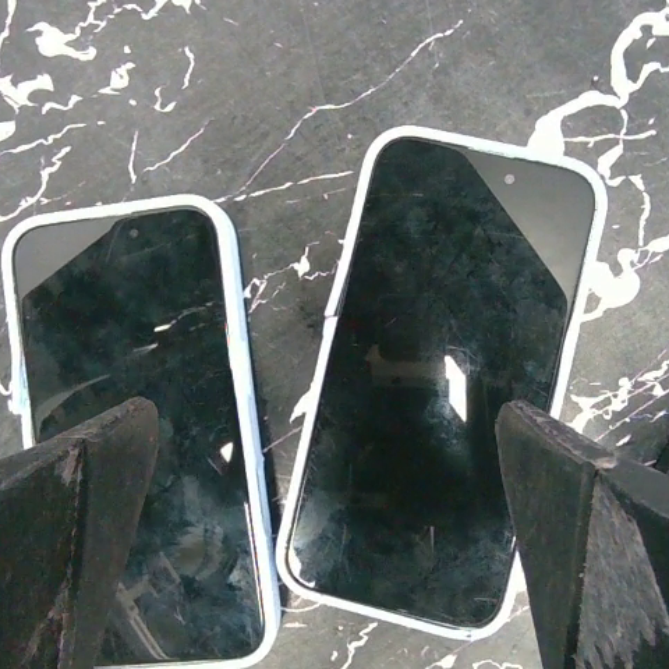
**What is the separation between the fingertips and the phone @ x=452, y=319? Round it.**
Around 6 cm

